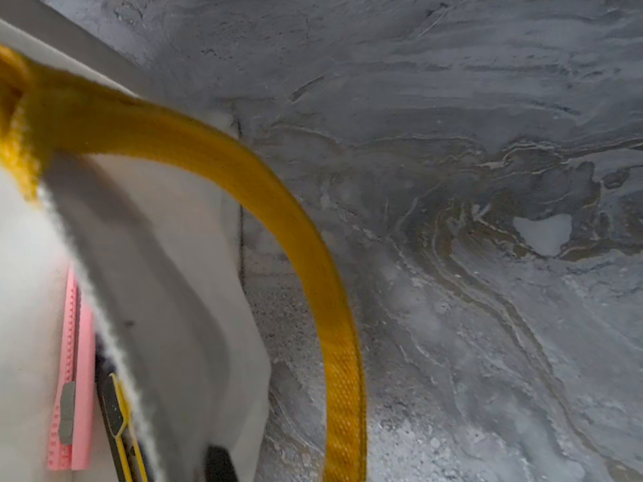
distance from camera to pixel (17, 334)?
11 inches
distance camera pixel (437, 83)
10 inches
Need the closer of pixel (550, 342) and pixel (98, 293) to the camera.
pixel (98, 293)
Depth of pixel (598, 355) from the viewer?
9 inches
What distance is pixel (491, 339) from the camera at?
9 inches
Checking: how far is pixel (271, 3) from my camera right now?
12 inches
